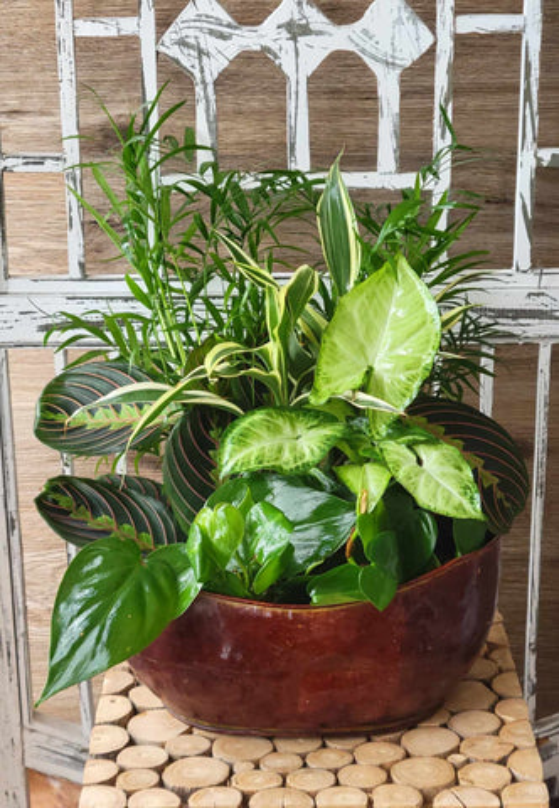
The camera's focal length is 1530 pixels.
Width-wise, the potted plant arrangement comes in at 14 inches.
